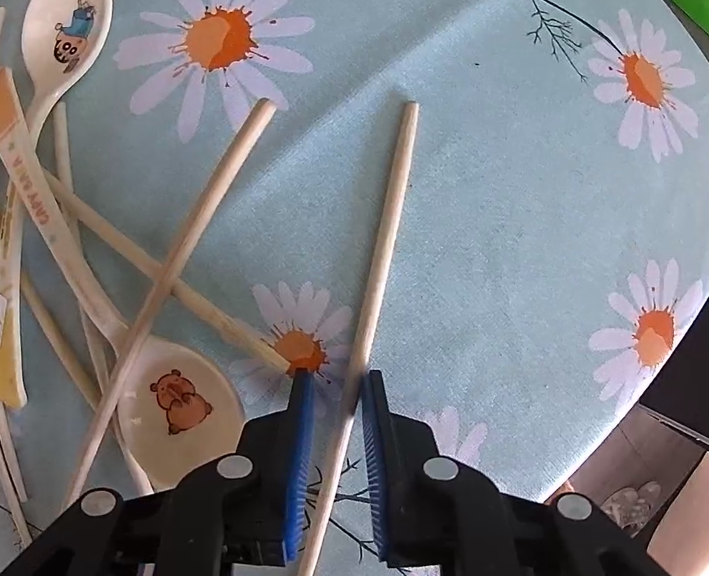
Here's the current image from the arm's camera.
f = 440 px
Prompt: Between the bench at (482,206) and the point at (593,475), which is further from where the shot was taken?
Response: The point at (593,475)

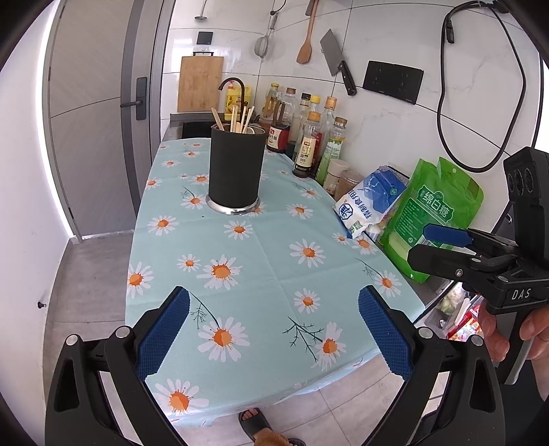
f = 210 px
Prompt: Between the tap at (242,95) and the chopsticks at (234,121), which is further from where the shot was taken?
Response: The tap

